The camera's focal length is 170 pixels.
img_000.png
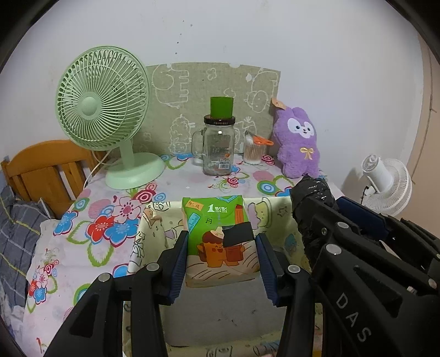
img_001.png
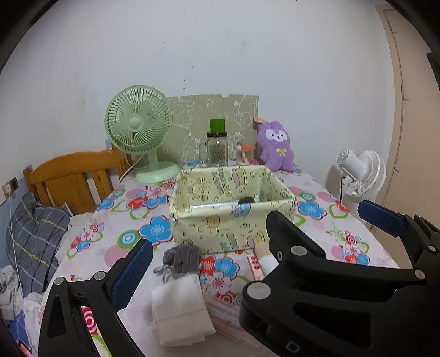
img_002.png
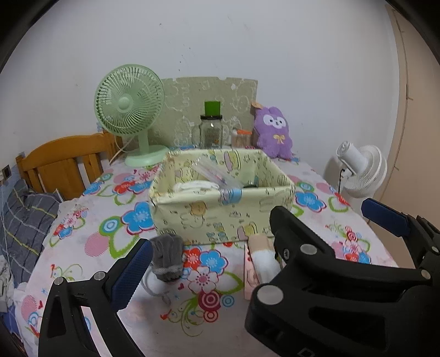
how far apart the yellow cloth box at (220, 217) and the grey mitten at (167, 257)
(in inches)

3.3

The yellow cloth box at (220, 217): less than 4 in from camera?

No.

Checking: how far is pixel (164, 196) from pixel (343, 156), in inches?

29.4

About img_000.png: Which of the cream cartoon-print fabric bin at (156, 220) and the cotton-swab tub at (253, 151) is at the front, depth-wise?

cream cartoon-print fabric bin

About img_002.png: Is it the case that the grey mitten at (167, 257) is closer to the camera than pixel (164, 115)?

Yes.

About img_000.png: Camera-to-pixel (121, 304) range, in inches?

2.4

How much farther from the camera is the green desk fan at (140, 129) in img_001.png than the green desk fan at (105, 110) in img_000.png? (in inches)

7.8

